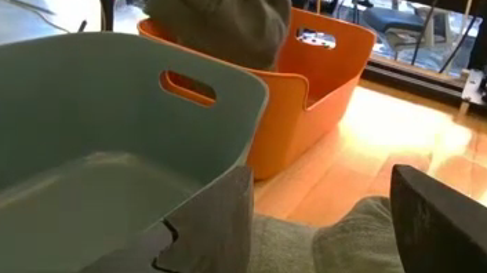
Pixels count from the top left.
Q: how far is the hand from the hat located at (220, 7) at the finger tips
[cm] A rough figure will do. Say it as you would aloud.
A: Thirty-five centimetres
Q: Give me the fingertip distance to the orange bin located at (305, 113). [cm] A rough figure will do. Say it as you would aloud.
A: Thirty-two centimetres
